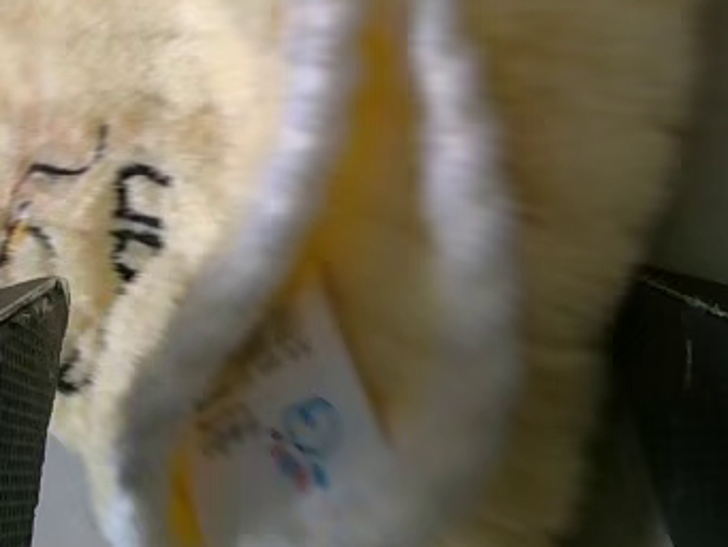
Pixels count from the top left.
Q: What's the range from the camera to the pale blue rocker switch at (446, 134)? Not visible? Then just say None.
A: None
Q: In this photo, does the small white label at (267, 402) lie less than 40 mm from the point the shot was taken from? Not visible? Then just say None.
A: No
